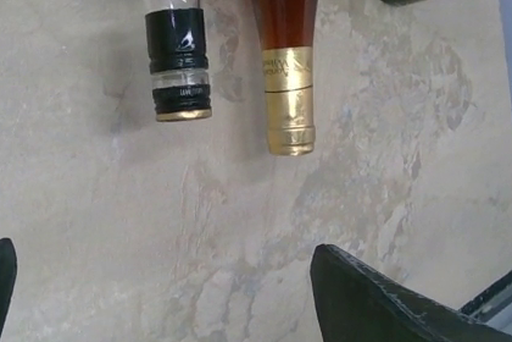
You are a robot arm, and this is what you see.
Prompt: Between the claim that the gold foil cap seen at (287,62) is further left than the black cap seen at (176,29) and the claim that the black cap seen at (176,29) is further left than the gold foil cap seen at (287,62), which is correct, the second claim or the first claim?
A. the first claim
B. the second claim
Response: B

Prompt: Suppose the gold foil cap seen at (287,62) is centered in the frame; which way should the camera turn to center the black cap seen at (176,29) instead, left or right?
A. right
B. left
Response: B

